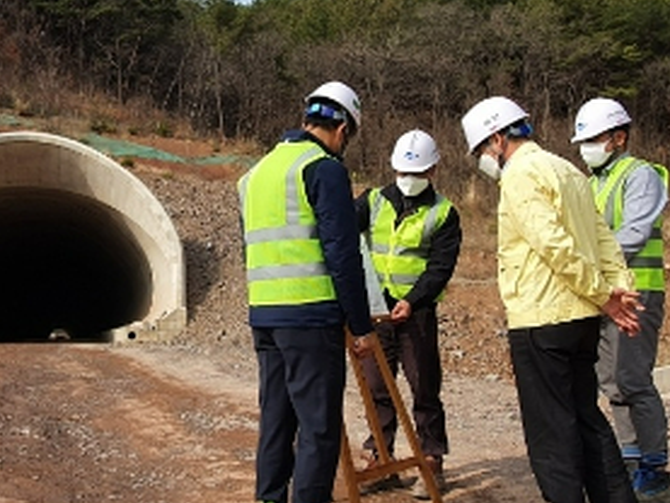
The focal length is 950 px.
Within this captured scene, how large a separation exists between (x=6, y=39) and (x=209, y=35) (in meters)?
9.69

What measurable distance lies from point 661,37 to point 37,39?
1002 inches

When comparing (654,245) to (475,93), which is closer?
(654,245)

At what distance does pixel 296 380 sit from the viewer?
11.8ft

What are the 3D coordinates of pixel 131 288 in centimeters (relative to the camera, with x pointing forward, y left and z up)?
(2181, 473, -88)

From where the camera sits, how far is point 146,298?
19.9 meters

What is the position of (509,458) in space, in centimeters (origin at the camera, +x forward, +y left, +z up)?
(577, -96, -116)

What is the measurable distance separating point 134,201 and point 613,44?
26.7 metres

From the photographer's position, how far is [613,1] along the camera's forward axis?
134 feet

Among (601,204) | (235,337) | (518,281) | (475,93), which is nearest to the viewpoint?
(518,281)

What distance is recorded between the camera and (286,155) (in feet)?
12.0

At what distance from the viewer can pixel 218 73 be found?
128 ft

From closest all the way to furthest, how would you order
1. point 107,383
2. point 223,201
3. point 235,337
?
point 107,383 < point 235,337 < point 223,201

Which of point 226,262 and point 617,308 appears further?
point 226,262

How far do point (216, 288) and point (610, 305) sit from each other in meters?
13.8

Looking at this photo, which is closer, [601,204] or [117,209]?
[601,204]

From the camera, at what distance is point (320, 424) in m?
3.56

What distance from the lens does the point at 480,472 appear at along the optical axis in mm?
5376

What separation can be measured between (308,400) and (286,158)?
904mm

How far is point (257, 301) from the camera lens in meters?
3.61

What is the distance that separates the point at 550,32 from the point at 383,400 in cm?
3580

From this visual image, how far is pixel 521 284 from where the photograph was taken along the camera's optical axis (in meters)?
3.84

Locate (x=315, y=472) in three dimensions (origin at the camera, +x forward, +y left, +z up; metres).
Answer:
(3.56, 0.08, -0.80)
